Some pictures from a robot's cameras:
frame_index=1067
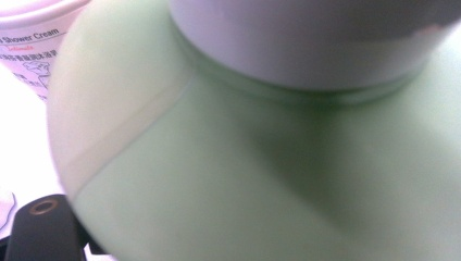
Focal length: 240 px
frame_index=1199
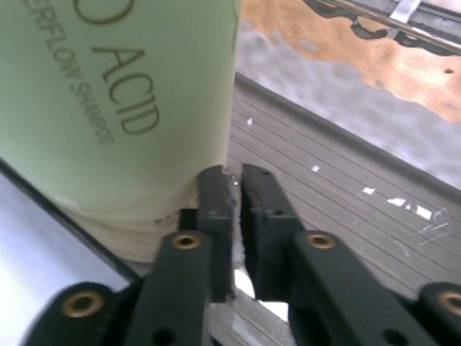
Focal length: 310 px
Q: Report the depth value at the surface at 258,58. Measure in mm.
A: Roughly 207 mm from the viewpoint.
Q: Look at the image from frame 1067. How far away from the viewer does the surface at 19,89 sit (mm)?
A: 266 mm.
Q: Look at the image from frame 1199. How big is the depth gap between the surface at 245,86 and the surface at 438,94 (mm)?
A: The surface at 245,86 sits 62 mm further back.
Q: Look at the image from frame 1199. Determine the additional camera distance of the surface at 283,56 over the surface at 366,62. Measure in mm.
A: Depth difference is 29 mm.
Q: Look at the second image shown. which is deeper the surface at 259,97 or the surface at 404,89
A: The surface at 259,97, by depth.
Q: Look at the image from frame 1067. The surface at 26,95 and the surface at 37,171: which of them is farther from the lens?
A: the surface at 26,95
